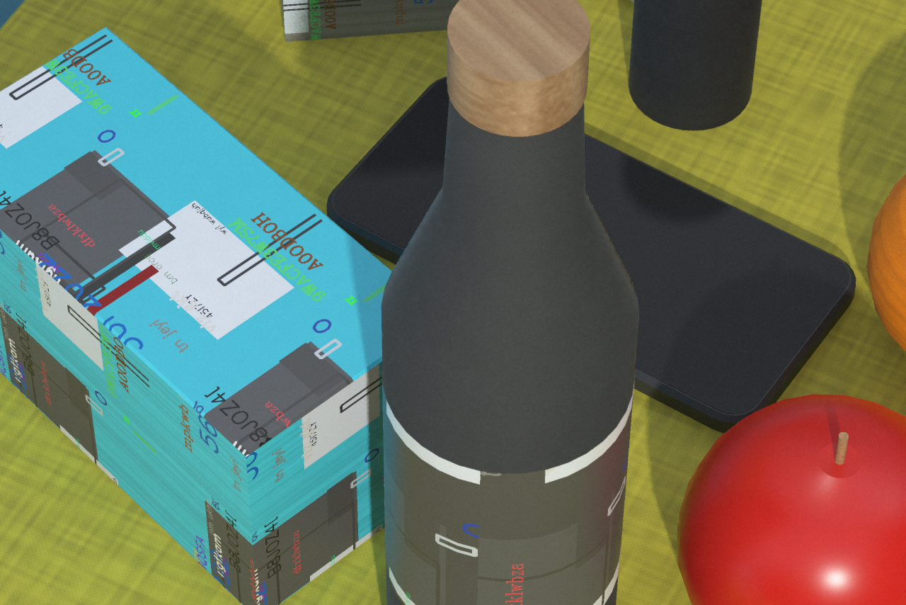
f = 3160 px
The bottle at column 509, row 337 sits 27.7 in from the camera.
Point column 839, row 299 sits 35.6 in from the camera.
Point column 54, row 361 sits 33.7 in from the camera.
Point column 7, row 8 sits 68.8 in from the camera.
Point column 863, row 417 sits 31.6 in from the camera.
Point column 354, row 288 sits 32.3 in from the camera.
